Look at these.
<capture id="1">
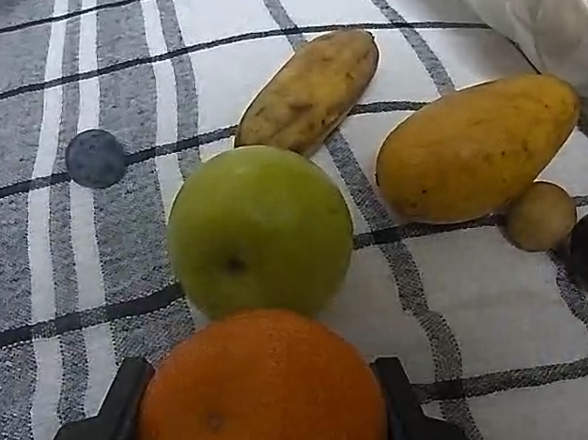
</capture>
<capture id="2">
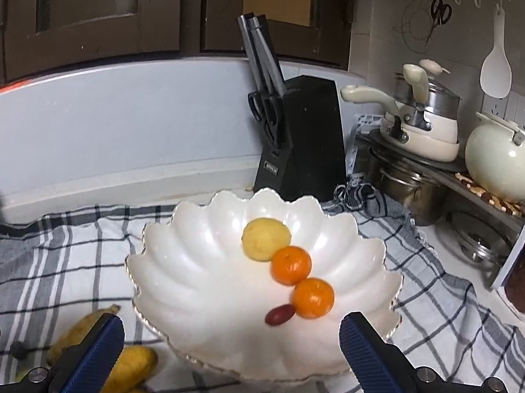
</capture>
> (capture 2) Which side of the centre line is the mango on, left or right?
Left
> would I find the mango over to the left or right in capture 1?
Right
